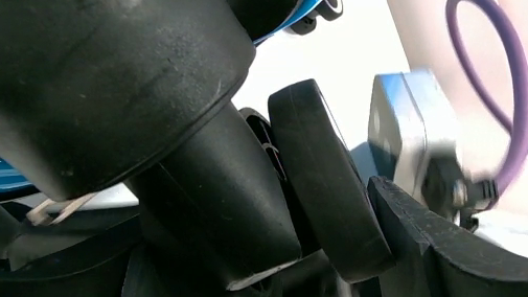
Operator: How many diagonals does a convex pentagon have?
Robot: A convex pentagon has five diagonals.
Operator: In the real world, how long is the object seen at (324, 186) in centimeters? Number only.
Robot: 5.2
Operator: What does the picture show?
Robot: A close-up of bulky black cylindrical and flat parts, with a blurry pale box-like object and a curved purple cable against a light background.
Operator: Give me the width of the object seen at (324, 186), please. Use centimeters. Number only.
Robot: 1.5
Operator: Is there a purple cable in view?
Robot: Yes, at the upper right.
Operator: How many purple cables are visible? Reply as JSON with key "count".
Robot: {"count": 1}
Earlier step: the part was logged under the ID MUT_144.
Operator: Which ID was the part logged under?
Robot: The part was logged under the ID MUT_144.
